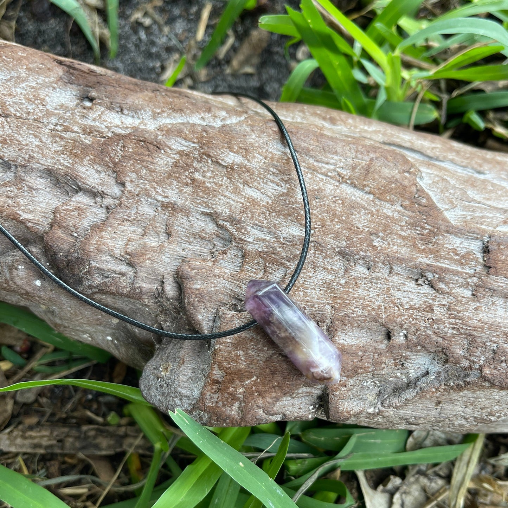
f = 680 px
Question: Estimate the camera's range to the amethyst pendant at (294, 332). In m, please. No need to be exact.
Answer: 0.19

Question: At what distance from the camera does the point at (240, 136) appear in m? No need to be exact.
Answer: 0.21

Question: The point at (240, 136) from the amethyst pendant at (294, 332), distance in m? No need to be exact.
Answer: 0.06

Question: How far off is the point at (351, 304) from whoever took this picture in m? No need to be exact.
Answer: 0.20

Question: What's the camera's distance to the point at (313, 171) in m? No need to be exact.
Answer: 0.21

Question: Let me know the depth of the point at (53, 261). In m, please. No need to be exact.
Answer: 0.20

